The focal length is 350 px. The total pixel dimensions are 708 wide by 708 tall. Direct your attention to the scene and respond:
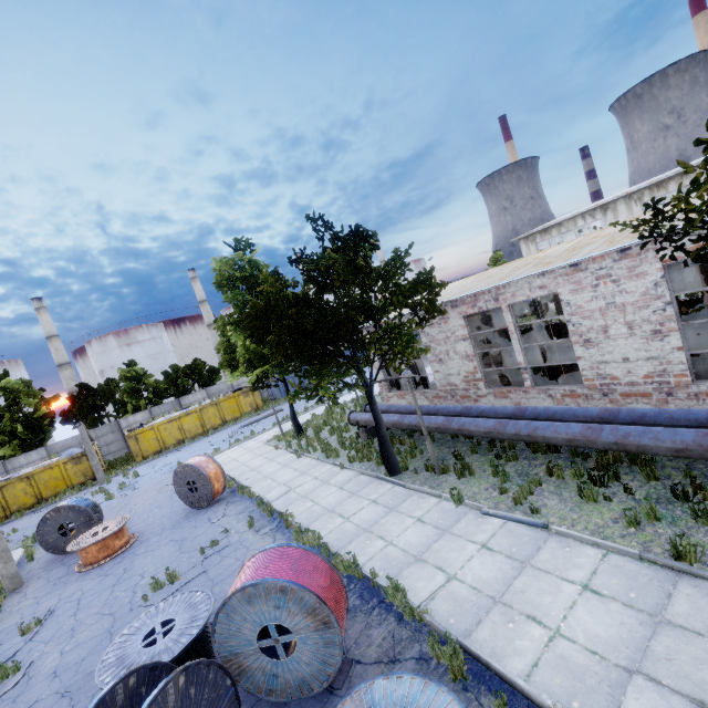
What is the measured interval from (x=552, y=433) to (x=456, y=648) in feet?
18.4

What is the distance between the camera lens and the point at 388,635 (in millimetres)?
6195

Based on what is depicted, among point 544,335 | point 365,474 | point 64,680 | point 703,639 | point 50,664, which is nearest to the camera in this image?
point 703,639

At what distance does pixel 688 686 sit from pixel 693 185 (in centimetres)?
588

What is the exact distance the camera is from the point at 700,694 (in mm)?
4074

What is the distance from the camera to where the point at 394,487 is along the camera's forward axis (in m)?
11.3

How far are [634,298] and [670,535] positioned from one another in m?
6.01

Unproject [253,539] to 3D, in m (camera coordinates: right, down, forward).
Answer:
(-3.12, 5.77, 11.02)

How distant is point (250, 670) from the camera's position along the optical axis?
5617 mm

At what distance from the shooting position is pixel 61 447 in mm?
32844

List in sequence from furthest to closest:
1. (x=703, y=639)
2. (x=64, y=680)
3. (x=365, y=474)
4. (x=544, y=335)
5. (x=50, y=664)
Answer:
(x=544, y=335) > (x=365, y=474) > (x=50, y=664) > (x=64, y=680) > (x=703, y=639)

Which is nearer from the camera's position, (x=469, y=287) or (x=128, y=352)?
(x=469, y=287)

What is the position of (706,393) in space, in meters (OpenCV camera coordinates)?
(8.88, 0.99, 8.92)

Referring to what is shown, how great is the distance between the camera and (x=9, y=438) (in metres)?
33.0

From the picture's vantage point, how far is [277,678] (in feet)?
18.3

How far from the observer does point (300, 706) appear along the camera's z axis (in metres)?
5.46

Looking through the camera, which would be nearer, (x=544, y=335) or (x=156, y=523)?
(x=156, y=523)

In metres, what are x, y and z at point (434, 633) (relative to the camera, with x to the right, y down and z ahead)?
(1.29, 4.50, 5.70)

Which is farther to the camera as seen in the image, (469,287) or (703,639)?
(469,287)

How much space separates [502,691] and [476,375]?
10758 mm

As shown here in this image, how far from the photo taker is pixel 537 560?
6719 millimetres

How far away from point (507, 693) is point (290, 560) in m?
3.50

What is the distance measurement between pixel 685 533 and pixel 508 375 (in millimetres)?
11466
